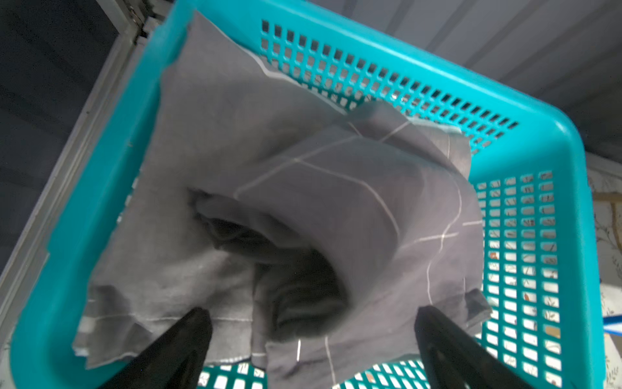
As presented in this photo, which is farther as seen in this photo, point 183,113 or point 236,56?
point 236,56

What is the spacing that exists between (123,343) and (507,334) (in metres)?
0.290

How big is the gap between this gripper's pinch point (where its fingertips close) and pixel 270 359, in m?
0.049

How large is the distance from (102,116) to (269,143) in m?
0.256

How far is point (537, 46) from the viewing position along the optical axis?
9.53 inches

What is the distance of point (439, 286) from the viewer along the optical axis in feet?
0.533

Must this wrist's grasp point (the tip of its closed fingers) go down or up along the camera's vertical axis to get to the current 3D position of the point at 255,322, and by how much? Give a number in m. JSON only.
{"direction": "down", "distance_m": 0.019}

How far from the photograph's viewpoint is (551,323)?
175 mm

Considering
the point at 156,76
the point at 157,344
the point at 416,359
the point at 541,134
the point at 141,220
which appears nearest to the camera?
the point at 157,344

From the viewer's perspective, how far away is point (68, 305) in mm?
107

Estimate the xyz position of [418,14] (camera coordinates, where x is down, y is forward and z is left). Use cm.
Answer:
(-18.3, 23.7, -11.9)

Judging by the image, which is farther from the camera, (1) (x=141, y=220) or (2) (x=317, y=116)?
(2) (x=317, y=116)

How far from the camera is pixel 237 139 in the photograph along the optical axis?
5.46 inches

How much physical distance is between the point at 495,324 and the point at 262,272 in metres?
0.228

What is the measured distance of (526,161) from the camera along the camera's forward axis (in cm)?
21.9

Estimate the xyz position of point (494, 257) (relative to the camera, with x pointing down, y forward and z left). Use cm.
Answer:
(6.1, 22.2, -18.8)

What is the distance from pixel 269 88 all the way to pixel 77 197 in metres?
0.127

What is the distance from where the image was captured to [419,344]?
9.5 cm

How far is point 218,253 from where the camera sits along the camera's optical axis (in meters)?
0.134

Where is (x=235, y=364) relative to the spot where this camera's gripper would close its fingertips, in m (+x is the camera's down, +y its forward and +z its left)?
(0.039, 0.027, 0.042)

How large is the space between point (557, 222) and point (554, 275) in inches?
1.69

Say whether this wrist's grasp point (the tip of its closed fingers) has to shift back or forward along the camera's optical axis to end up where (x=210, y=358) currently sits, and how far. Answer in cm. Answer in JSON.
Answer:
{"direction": "forward", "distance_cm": 2.3}

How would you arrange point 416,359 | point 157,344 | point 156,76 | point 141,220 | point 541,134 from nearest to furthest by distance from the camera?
point 157,344 → point 141,220 → point 156,76 → point 416,359 → point 541,134

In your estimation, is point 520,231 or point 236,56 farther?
point 520,231

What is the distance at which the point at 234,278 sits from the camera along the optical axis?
0.136 meters

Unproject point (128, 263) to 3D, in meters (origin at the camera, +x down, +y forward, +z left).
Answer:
(0.034, 0.113, 0.094)

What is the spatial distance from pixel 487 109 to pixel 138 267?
28.7cm
